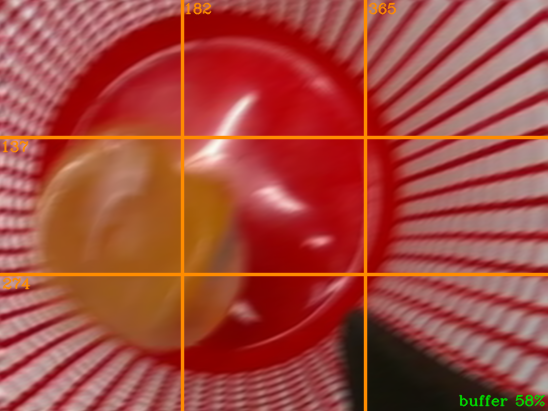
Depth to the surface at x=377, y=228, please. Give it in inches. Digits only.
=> 13.1
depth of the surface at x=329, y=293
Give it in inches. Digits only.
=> 13.1
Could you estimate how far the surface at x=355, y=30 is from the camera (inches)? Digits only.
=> 12.1
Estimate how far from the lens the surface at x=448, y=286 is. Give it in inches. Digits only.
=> 10.2
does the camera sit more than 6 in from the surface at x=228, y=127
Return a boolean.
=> True
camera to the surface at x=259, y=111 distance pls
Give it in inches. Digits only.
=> 13.5
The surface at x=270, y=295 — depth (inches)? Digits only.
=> 13.1
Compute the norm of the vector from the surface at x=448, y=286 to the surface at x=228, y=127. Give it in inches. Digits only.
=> 5.3
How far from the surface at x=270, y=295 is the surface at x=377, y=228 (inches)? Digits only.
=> 2.3
